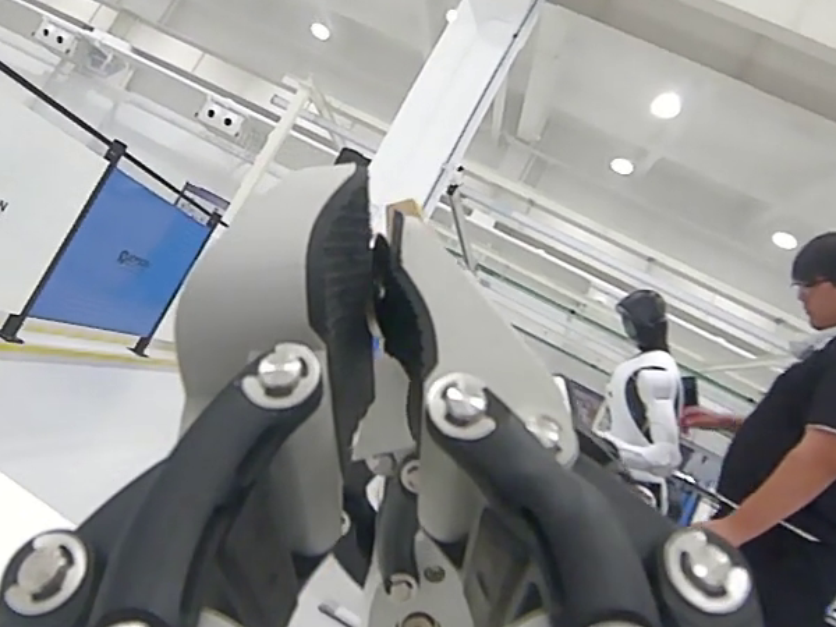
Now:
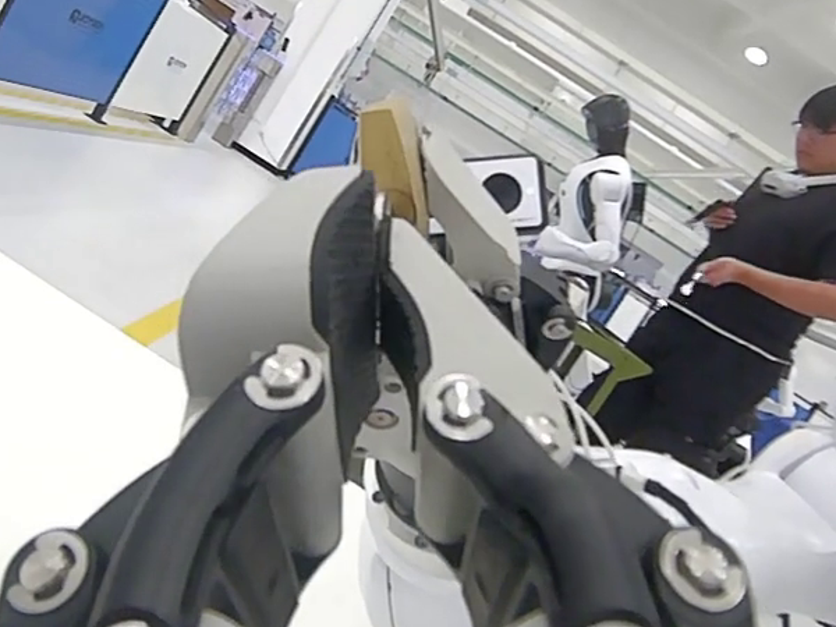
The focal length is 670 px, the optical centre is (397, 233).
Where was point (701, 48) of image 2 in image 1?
[727, 238]
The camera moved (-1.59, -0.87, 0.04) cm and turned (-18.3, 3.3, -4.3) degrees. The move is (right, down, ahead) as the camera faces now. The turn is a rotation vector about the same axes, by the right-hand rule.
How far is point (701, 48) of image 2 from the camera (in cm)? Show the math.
Match in image 1: (727, 238)
Lens distortion: small
Without the rotation = (727, 238) rotated by (18.3, -3.3, 4.3) degrees = (700, 44)
Shift in y = 44 - 48 = -4 px, too small to triangulate
Estimated depth ≈ 700.9 cm
